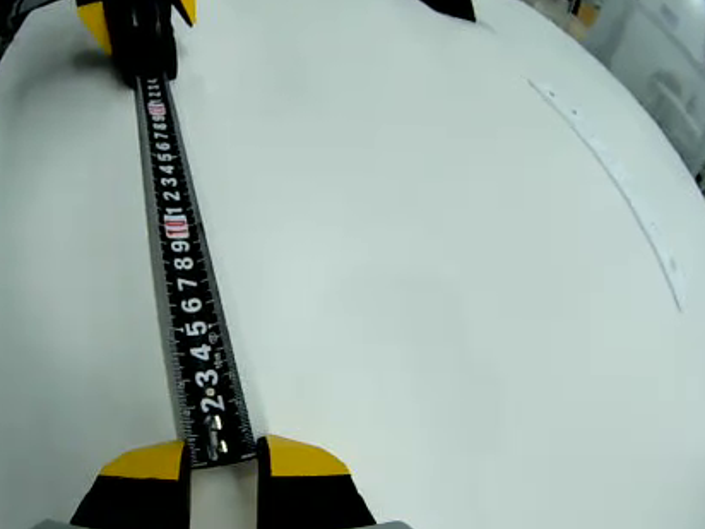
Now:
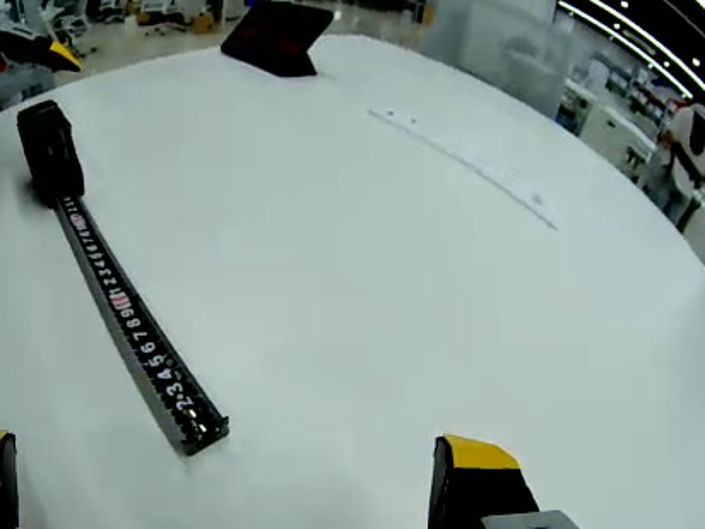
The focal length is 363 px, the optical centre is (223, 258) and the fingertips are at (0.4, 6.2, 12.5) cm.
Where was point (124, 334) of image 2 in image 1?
[166, 275]
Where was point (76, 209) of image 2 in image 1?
[159, 95]
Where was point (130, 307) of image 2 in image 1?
[187, 239]
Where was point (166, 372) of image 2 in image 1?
[204, 350]
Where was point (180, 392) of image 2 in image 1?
[212, 386]
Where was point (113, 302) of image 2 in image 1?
[167, 226]
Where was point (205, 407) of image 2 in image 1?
[238, 421]
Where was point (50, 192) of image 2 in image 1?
[132, 70]
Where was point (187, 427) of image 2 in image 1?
[204, 440]
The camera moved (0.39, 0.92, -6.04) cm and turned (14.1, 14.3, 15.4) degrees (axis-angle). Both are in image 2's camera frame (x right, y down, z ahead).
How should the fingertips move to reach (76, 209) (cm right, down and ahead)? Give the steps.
Match in image 1: (159, 95)
Lens distortion: too large to triangulate
Depth by eye ≈ 28.4 cm
Right of the camera ≈ -12.3 cm
Down from the camera ≈ -4.1 cm
From the fingertips = (right, down, depth) - fingertips = (-12.3, -4.1, 28.4) - (0.4, 6.2, 12.5) = (-12.7, -10.3, 15.9) cm
Between the fingers? no
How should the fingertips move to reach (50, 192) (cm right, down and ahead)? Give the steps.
Match in image 1: (132, 70)
Lens distortion: too large to triangulate
Depth by eye ≈ 29.9 cm
Right of the camera ≈ -15.7 cm
Down from the camera ≈ -6.0 cm
From the fingertips = (right, down, depth) - fingertips = (-15.7, -6.0, 29.9) - (0.4, 6.2, 12.5) = (-16.1, -12.2, 17.4) cm
Between the fingers? no
